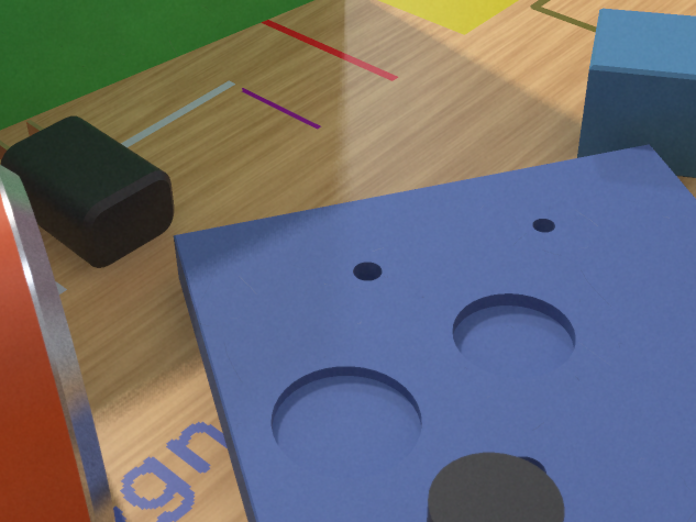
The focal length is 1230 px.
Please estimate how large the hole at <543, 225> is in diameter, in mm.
6
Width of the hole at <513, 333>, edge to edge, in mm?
29
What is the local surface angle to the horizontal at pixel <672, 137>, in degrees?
90
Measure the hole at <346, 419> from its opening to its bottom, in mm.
3
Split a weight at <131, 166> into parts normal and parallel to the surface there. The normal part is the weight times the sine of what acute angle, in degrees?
89
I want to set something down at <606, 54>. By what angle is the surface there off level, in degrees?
0
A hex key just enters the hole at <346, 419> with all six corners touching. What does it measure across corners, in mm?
33
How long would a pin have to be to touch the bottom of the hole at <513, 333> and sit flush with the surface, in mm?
4
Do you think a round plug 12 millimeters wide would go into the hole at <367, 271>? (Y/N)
N
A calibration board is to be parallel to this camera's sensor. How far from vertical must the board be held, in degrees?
41
